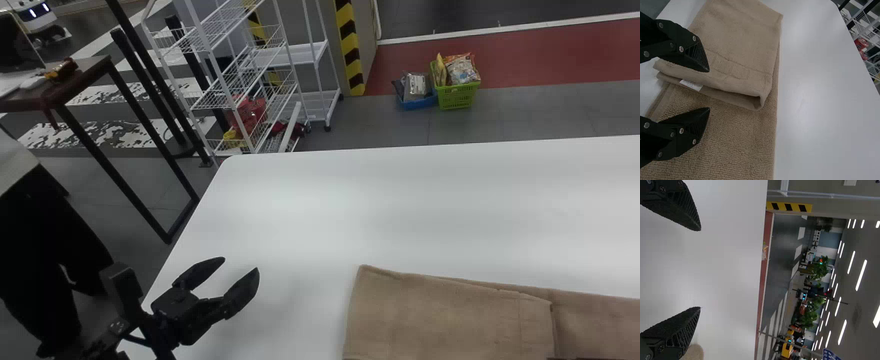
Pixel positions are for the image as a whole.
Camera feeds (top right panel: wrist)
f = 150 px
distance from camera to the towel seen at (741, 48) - 29.0 cm
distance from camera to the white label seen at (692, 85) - 20.9 cm
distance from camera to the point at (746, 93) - 22.7 cm
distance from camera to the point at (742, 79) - 24.9 cm
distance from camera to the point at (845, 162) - 26.6 cm
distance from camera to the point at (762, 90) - 24.6 cm
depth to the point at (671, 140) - 11.8 cm
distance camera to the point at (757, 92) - 23.3 cm
